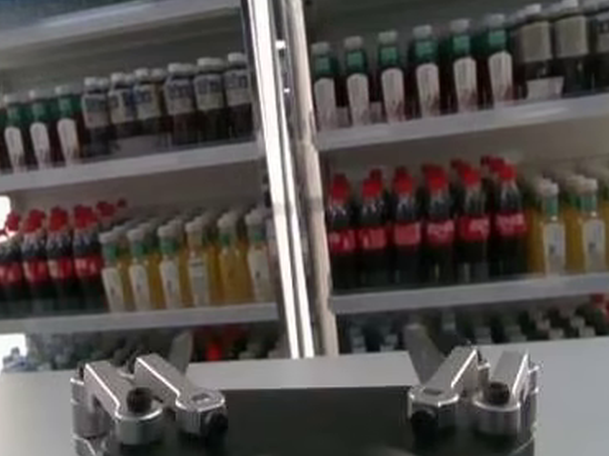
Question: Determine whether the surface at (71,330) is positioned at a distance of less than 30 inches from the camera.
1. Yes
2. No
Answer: 2

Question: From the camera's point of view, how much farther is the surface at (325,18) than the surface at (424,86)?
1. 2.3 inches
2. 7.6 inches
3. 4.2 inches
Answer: 2

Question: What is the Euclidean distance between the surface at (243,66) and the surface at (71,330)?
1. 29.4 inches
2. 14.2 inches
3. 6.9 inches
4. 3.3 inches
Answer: 1

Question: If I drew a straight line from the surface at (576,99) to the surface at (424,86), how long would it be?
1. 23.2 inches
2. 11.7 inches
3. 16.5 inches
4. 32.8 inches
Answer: 2

